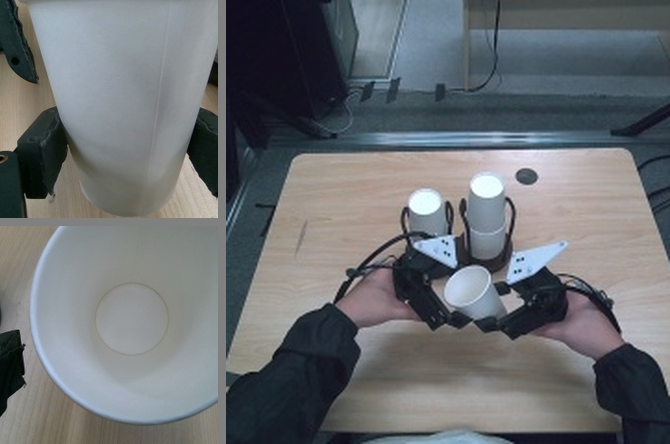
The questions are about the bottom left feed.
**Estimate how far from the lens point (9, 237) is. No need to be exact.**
About 24 centimeters from the camera.

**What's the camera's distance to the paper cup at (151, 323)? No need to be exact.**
10 centimeters.

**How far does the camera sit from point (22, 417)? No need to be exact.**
About 16 centimeters.

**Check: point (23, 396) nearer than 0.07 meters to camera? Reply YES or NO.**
NO

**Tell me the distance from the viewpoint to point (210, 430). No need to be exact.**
20 centimeters, roughly.

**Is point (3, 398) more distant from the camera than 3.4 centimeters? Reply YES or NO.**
YES

